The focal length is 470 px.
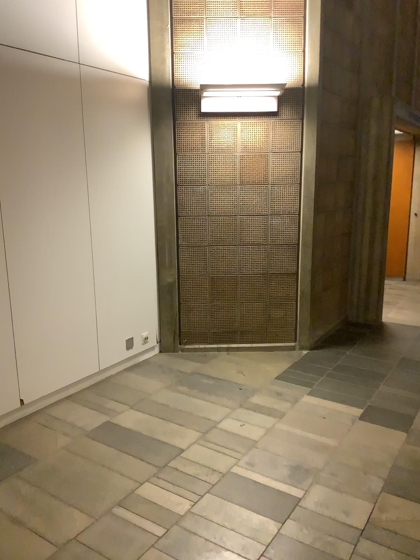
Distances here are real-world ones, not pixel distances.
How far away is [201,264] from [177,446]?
171 centimetres

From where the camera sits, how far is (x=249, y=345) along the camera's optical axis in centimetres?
412

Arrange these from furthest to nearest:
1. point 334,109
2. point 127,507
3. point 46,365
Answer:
1. point 334,109
2. point 46,365
3. point 127,507

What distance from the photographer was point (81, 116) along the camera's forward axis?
10.2 feet

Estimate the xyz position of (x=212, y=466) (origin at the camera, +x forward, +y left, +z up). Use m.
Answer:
(2.44, -0.02, -1.01)

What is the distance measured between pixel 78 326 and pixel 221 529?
69.9 inches

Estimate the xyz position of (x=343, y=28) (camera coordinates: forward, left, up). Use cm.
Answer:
(410, -118, 216)

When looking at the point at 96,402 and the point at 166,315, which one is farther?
the point at 166,315

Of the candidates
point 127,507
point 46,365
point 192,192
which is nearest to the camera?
point 127,507

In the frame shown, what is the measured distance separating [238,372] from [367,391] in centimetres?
96

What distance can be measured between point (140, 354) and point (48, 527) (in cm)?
188

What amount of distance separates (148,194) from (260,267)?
111cm

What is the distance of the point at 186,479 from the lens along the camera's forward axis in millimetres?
2334

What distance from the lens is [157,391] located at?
10.9 ft

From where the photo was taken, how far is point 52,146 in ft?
9.64

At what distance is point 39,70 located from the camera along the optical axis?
2.81m

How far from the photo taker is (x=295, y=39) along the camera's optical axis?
11.9 ft

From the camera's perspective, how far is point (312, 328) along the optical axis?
13.9 ft

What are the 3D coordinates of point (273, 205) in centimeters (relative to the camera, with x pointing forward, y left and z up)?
(388, -54, 57)

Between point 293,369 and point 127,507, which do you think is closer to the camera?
point 127,507

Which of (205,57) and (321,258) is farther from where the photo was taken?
(321,258)

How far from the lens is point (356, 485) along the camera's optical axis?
7.50ft

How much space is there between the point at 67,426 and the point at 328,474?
154cm
